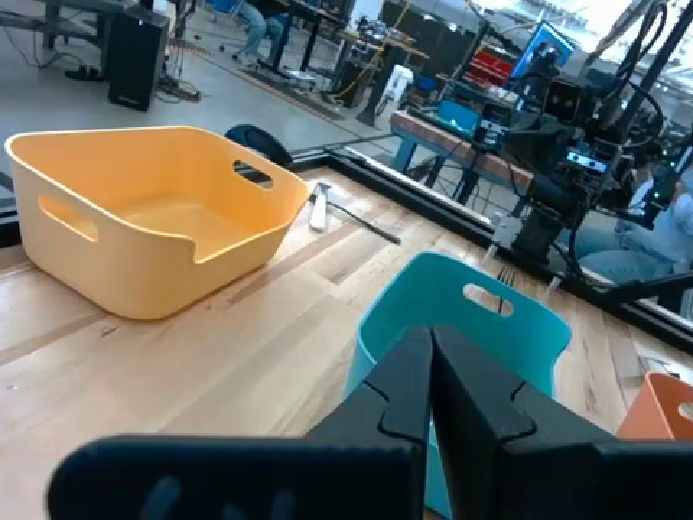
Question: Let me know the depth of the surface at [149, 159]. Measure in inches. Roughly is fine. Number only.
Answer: 17

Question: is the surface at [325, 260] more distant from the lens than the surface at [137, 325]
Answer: Yes.

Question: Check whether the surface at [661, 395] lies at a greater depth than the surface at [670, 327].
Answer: No.

